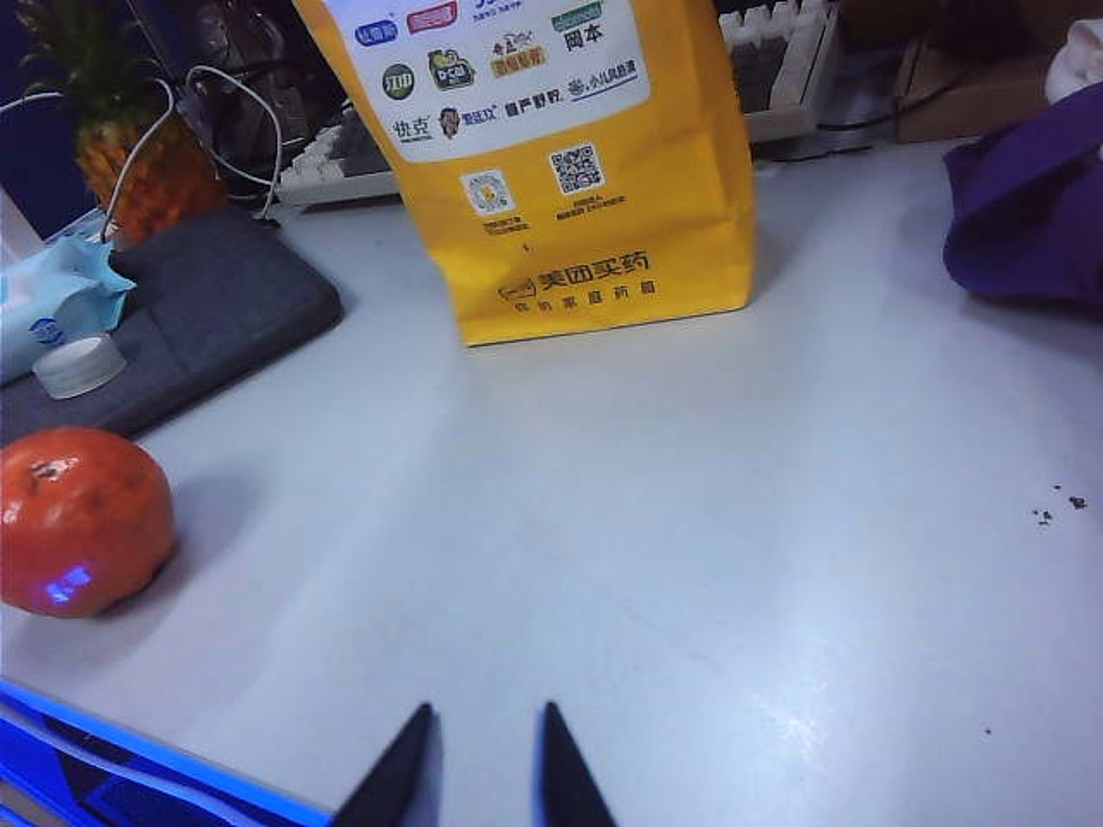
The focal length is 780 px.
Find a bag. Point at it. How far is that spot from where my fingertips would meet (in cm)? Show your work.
Where the fingertips would meet: pixel (488, 716), depth ≈ 9.6 cm
Bag: pixel (560, 138), depth ≈ 32.1 cm
Ahead = object depth - fingertip depth = 32.1 - 9.6 = 22.5 cm
Right of the fingertips ≈ 0.9 cm
Down from the fingertips ≈ -14.9 cm
Straight-line distance = sqrt(ahead^2 + right^2 + down^2) = sqrt(22.5^2 + 0.9^2 + (-14.9)^2) = 27.0 cm
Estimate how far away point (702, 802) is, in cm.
20.7
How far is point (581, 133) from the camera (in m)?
0.319
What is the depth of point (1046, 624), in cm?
21.8
